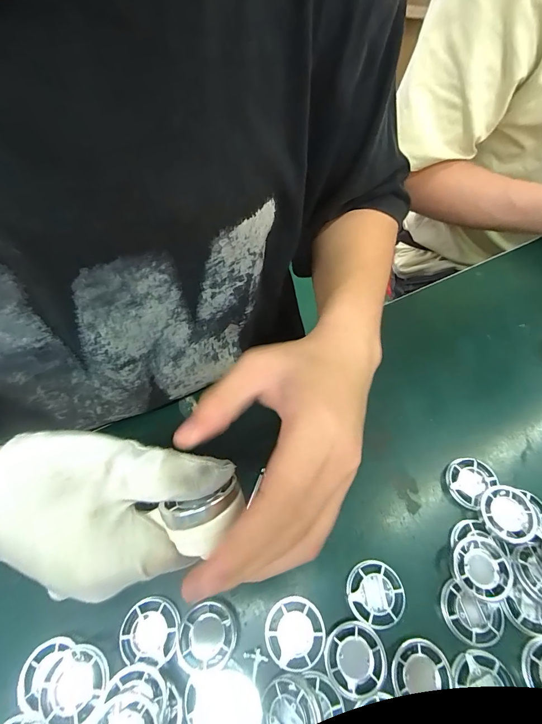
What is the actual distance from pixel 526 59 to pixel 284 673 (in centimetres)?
57.9

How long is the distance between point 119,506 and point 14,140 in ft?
0.526

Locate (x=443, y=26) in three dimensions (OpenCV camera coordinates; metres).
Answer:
(0.178, -0.345, 0.360)

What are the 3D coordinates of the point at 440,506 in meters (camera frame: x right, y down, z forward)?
(0.136, 0.116, 0.280)

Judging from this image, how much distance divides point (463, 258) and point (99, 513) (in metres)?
0.599

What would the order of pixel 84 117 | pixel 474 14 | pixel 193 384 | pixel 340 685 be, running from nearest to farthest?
pixel 84 117
pixel 340 685
pixel 193 384
pixel 474 14

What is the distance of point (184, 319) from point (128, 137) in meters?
0.132

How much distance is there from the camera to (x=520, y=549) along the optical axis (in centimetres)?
25.3

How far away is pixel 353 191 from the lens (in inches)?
11.72

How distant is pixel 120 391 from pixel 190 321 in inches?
2.97

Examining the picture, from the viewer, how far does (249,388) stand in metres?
0.184

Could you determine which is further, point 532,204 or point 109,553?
point 532,204

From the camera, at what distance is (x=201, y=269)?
23.5cm

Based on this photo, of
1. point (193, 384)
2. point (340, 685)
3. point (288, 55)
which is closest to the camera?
point (288, 55)

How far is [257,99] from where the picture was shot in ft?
0.598

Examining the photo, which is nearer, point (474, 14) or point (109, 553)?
point (109, 553)

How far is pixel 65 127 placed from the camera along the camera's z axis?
144 mm

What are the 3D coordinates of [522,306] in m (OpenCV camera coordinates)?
(0.272, -0.059, 0.377)

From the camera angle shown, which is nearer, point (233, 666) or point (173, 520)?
point (173, 520)

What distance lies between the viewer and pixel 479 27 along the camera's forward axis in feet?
1.135

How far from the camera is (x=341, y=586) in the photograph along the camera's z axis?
0.808ft

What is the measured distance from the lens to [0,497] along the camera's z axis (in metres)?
0.161

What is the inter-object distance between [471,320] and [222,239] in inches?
11.59
